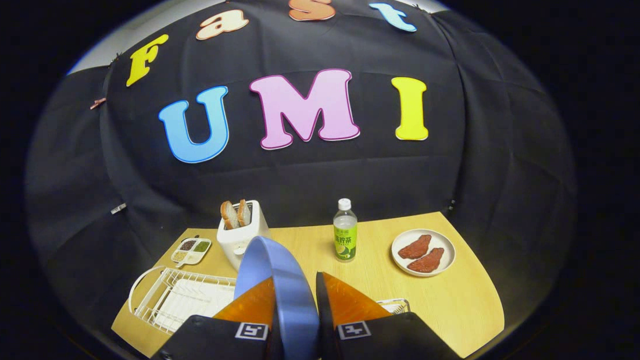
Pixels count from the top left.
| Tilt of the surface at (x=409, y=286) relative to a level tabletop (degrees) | 0 |
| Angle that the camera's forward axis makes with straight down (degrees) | 67 |
